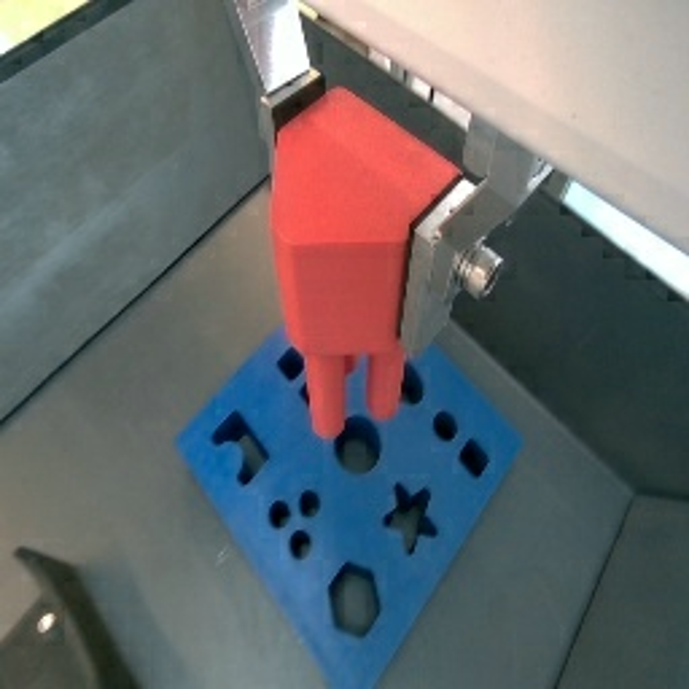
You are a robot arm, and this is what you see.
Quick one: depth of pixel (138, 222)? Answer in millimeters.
493 millimeters

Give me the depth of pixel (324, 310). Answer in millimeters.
128 millimeters

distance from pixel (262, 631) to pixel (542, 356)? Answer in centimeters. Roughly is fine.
34 centimeters

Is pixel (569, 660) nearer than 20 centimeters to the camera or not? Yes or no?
no

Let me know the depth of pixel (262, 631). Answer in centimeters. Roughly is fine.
37 centimeters

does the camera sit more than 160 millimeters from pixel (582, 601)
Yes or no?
yes

